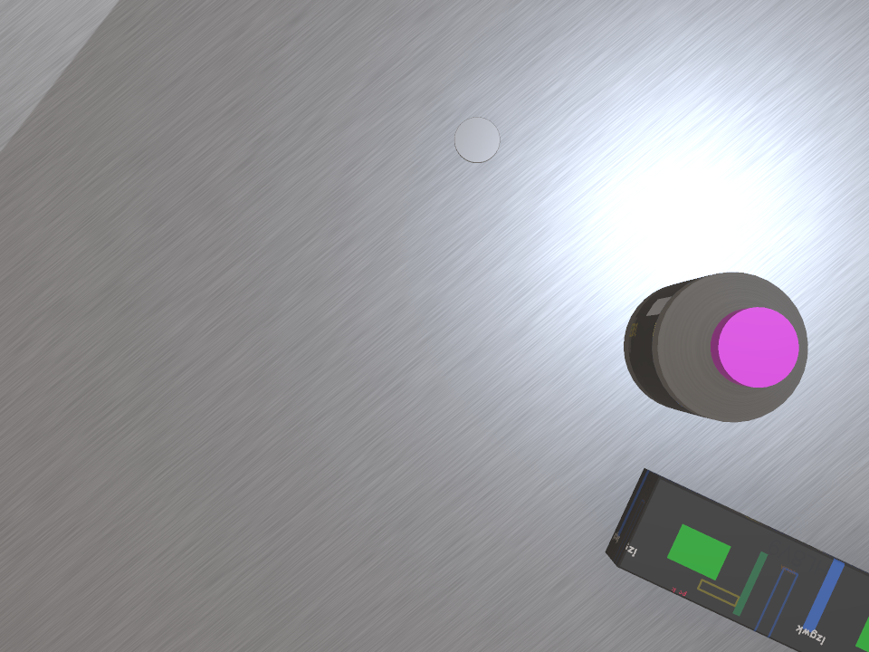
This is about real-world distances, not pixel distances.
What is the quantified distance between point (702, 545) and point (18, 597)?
32.1 centimetres

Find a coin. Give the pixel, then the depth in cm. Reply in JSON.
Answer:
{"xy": [477, 139], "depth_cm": 57.7}

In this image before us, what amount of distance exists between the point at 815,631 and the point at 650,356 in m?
0.148

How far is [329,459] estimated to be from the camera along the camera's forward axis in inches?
22.72

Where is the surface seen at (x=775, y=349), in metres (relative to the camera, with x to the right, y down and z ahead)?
(0.127, 0.009, 0.451)

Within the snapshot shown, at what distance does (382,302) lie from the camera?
578 mm

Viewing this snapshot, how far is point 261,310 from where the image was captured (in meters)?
0.578

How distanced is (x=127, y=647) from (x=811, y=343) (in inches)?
14.04

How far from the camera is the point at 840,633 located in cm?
53.6

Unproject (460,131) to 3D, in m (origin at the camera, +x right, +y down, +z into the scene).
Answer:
(0.012, -0.093, 0.577)

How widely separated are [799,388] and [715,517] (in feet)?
0.277

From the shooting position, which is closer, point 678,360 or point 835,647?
point 678,360

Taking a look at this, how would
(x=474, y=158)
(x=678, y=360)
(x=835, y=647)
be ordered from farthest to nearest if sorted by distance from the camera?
(x=474, y=158) > (x=835, y=647) > (x=678, y=360)

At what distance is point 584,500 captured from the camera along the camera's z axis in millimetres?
577

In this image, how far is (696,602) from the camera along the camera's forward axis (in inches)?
21.12

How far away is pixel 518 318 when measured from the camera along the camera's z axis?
1.897ft

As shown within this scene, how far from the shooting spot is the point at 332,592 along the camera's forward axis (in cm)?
57.6
